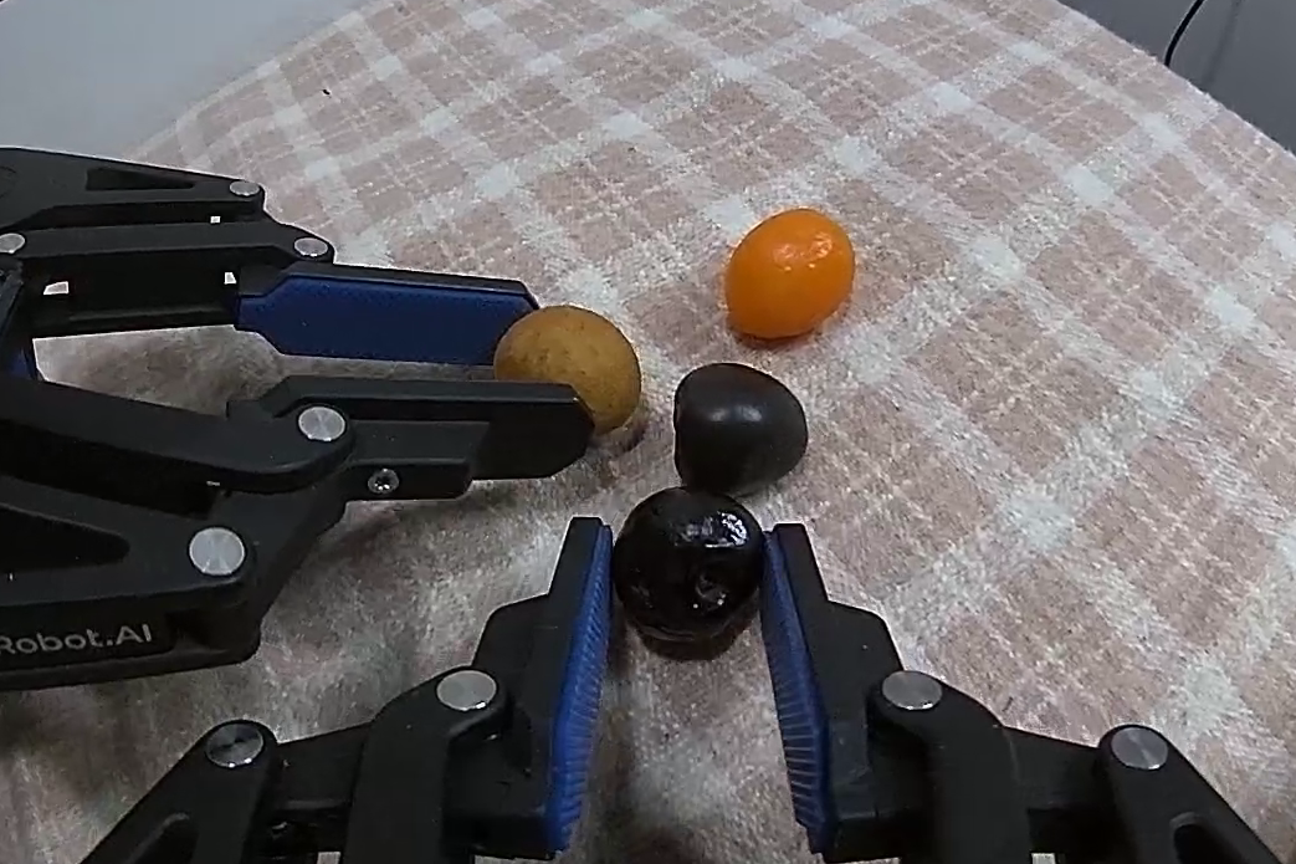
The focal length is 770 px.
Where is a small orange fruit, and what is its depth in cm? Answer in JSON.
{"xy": [785, 281], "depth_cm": 15.0}
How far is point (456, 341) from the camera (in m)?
0.15
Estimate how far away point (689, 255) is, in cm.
17.7
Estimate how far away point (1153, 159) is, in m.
0.17
